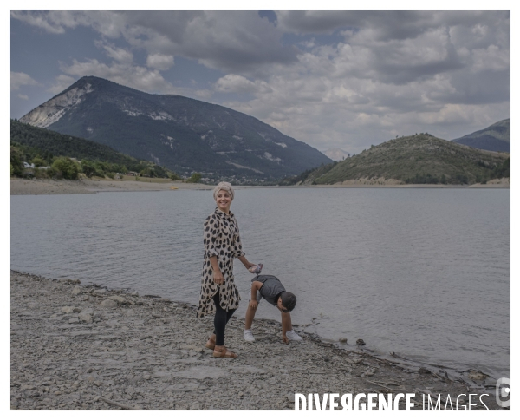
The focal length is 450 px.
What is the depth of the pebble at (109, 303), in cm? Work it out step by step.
Edge pixels: (100, 302), (117, 305)
Actual size ≈ 35.3 cm
Size in the image = √((117 - 100)² + (305 - 302)²) = 17 px
Depth = focal length · actual size / size in the image = 450 · 35.3 / 17 = 934.4 cm
